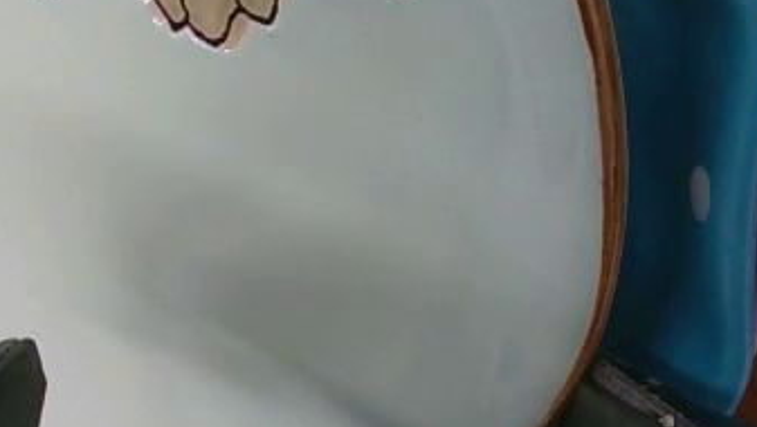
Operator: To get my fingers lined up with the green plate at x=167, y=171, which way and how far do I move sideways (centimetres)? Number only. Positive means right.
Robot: -2.1
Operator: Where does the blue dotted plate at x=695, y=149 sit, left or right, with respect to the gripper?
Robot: right
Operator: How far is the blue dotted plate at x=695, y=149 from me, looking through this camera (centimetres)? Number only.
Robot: 12.2
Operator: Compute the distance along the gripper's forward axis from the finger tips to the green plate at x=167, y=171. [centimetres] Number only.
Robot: 2.7
